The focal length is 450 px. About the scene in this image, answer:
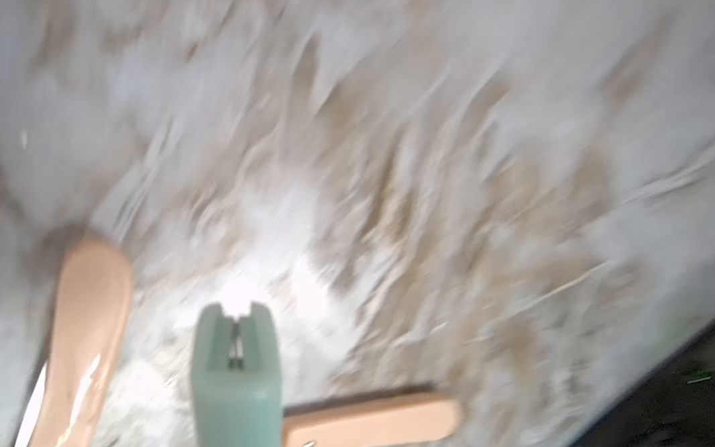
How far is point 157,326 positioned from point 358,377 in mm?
100

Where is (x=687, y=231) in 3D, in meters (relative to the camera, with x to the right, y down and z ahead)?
(0.215, 0.010, 0.371)

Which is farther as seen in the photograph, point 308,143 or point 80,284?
point 308,143

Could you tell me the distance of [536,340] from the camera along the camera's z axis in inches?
11.43

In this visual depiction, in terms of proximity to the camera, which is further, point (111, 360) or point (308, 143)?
point (308, 143)

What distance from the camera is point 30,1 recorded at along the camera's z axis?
0.12m

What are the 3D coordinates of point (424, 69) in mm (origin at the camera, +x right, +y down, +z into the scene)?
(24, -56, 205)

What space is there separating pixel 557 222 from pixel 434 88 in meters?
0.12

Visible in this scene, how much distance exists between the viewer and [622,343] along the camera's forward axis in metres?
0.35

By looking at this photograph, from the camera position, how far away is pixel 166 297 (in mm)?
148

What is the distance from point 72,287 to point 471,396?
218mm

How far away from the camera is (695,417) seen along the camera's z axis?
0.36 metres

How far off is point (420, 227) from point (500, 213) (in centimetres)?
5.1

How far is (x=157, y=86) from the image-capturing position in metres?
0.14

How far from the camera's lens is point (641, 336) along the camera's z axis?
368 mm

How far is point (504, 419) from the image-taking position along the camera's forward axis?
0.29 meters

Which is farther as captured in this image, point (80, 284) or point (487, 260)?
point (487, 260)

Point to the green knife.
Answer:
[238,443]
